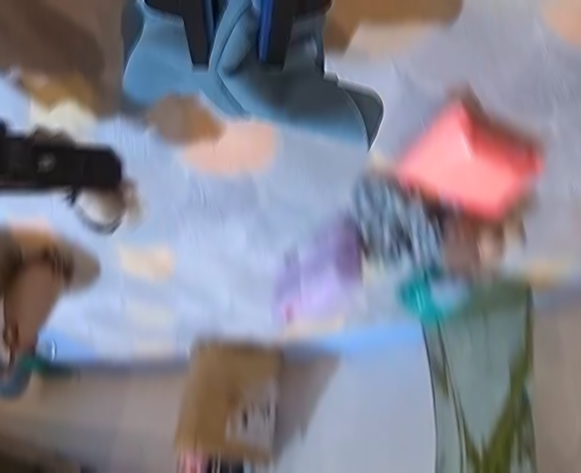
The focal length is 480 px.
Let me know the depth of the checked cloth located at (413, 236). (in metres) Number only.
0.252
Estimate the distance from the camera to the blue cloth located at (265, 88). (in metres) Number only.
0.128
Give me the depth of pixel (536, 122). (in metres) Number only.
0.207
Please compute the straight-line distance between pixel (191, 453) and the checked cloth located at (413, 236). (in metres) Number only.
0.282
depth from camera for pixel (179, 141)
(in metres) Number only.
0.241
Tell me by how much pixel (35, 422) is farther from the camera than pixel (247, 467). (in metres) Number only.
0.267
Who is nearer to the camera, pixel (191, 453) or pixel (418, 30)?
pixel (418, 30)
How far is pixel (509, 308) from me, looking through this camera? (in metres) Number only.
0.324
